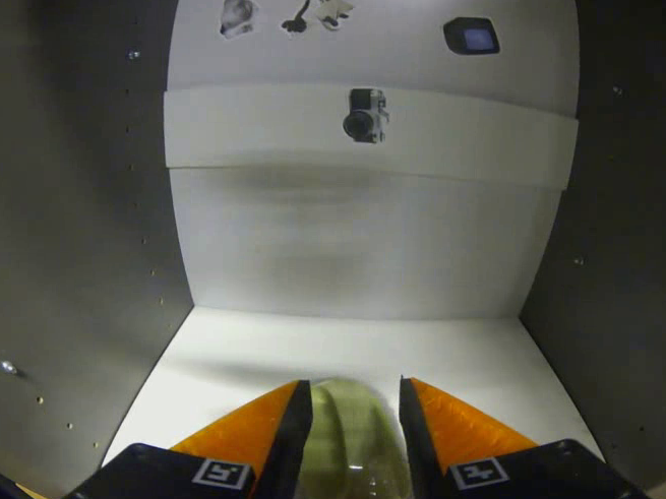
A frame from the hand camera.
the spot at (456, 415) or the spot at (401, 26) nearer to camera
the spot at (456, 415)
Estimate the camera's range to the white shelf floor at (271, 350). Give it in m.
around 0.258 metres
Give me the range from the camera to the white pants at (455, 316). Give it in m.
can't see any white pants
